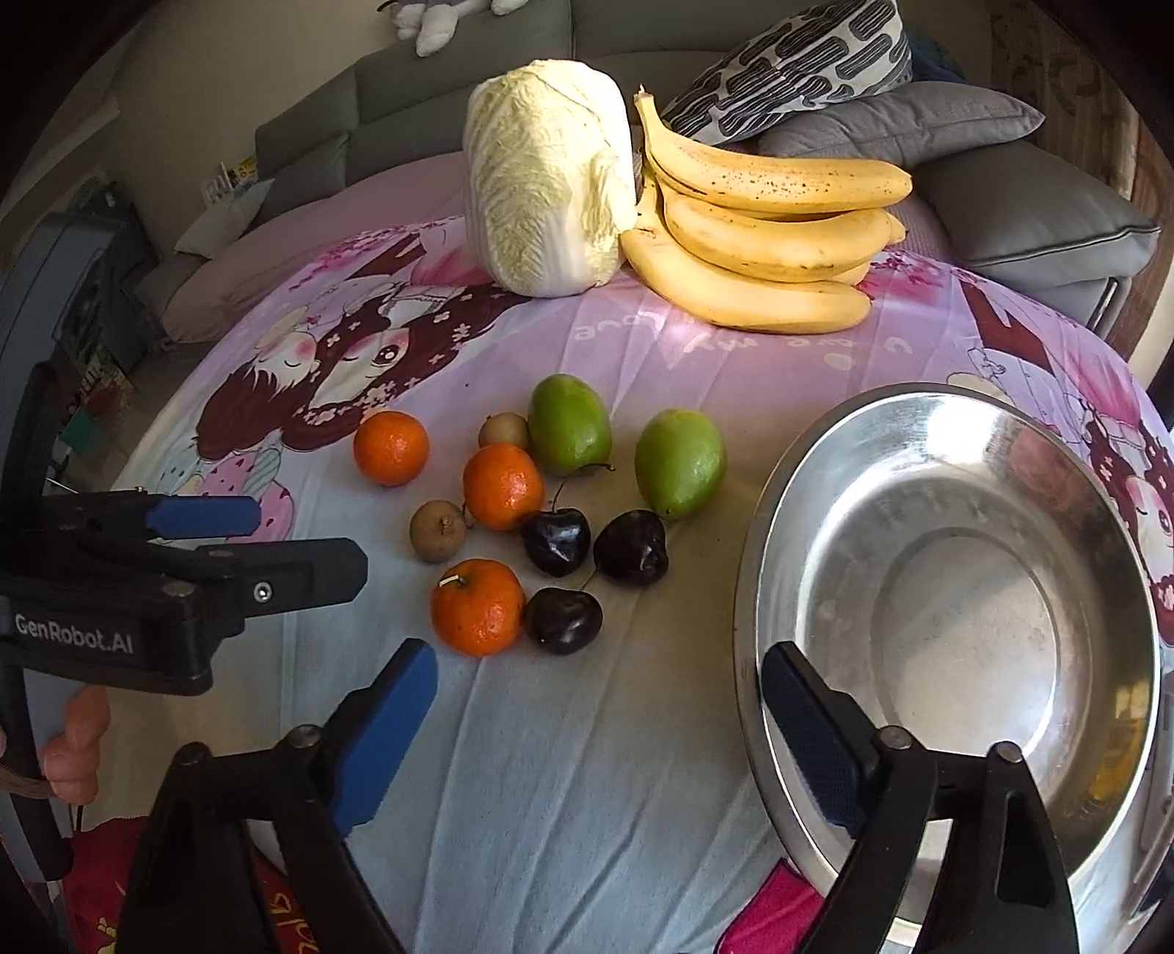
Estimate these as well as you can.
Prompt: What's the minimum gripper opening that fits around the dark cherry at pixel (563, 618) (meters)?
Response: It measures about 0.028 meters.

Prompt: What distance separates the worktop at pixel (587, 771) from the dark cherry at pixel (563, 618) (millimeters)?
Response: Around 54 millimeters, point to point.

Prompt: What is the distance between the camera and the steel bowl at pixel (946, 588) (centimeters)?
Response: Close to 14.7 centimeters.

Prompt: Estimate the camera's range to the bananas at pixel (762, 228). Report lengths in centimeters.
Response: Maybe 20.7 centimeters.

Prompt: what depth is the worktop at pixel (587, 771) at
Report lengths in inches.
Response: Roughly 5.3 inches.

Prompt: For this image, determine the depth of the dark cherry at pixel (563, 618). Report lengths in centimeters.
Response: It's roughly 15.2 centimeters from the lens.

